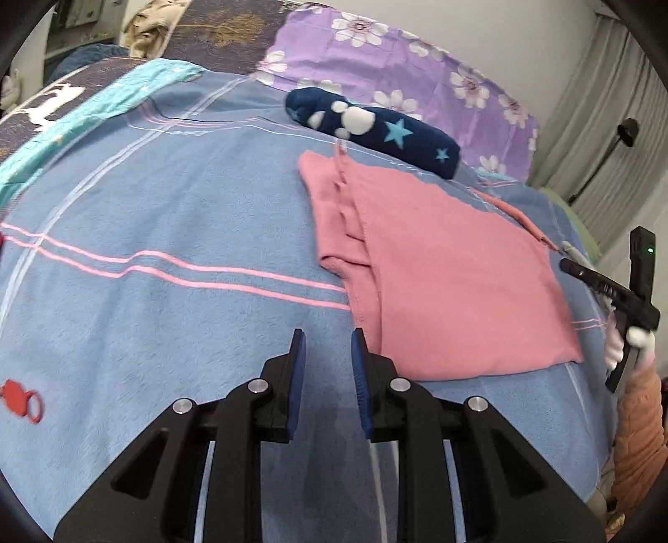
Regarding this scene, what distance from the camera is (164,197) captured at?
19.0cm

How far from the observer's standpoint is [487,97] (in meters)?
0.88

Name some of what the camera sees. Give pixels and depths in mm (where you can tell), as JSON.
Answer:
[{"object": "pink garment", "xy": [451, 284], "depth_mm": 210}, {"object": "rolled navy sock", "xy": [372, 128], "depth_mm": 411}, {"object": "purple floral pillow", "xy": [401, 63], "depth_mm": 796}, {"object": "teal cloth", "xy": [84, 113]}]

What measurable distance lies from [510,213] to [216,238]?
2.037ft

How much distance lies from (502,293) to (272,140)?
0.34m

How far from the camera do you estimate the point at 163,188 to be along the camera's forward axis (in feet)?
0.65

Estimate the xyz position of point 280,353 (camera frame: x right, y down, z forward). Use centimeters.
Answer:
(-2.7, 4.4, 13.2)

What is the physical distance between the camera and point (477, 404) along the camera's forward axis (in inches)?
2.52

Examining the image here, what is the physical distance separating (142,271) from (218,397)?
9.8 centimetres

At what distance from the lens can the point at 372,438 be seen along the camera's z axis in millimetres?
66

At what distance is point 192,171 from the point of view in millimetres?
224

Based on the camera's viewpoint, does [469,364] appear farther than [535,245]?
No

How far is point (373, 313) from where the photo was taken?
6.47 inches

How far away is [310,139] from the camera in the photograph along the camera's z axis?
345 millimetres

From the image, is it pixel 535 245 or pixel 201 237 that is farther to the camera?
pixel 535 245

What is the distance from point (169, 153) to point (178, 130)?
4.35 inches

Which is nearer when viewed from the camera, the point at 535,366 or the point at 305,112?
the point at 535,366

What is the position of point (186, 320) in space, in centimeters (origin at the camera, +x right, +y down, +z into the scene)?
(-8.1, 2.7, 12.7)
